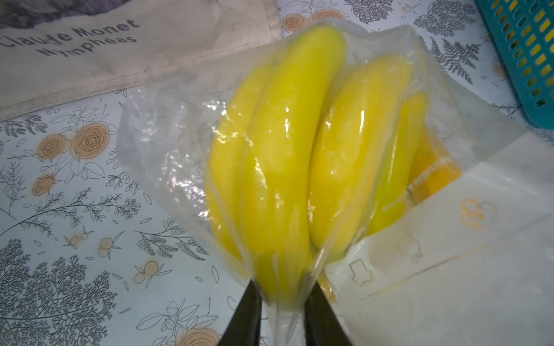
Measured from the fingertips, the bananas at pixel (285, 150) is six centimetres away.
